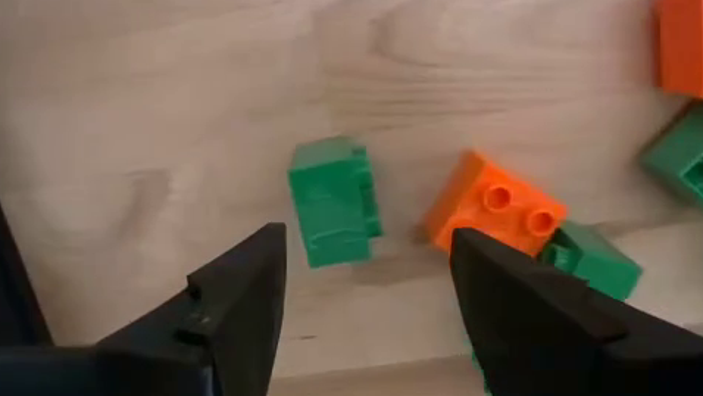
If a cover slid in from the right edge of the image, would the small green block at (331, 199) be hidden before or after the small orange block at (493, 202)? Answer in JSON.
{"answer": "after"}
Listing them right to left as the camera sees them, which should I name first, the small green block at (331, 199) or the small orange block at (493, 202)? Answer in JSON.
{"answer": "the small orange block"}
